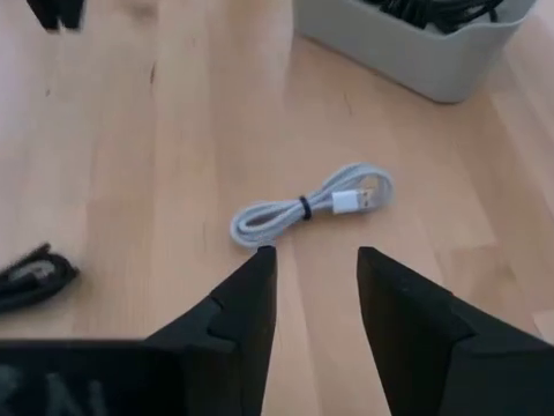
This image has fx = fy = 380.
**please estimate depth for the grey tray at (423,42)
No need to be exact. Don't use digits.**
twenty-seven centimetres

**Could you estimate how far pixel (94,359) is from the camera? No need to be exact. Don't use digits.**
three centimetres

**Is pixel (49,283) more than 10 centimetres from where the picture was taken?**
yes

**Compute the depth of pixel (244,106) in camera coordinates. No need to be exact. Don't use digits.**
thirty centimetres

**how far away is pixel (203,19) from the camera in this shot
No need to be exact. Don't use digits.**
thirty-five centimetres

